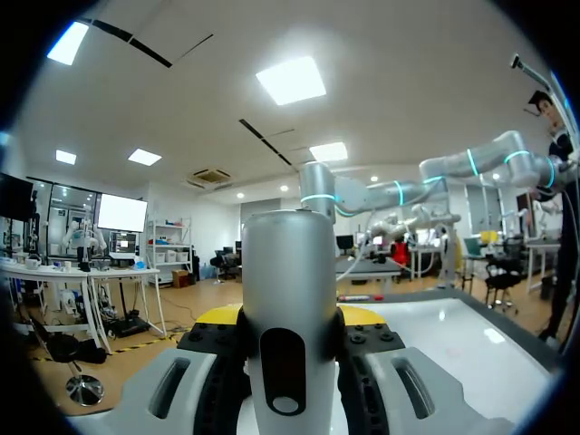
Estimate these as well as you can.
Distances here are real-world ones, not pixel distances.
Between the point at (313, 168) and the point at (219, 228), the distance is 5.7 metres.
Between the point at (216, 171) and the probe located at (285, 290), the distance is 4.3 metres.
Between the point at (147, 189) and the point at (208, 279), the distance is 3.0 metres.
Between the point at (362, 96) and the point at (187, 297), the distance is 4.2 metres.
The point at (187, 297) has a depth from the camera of 3.0 metres.
